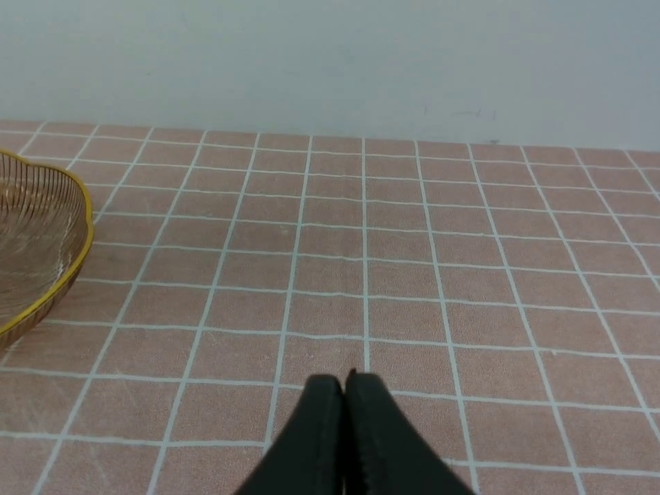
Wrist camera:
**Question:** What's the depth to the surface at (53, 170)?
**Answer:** 15.7 inches

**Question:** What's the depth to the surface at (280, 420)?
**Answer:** 12.4 inches

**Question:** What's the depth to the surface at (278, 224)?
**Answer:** 18.1 inches

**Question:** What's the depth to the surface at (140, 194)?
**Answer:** 19.1 inches

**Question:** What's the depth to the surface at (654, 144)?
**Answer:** 22.8 inches

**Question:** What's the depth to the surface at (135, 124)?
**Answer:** 22.9 inches

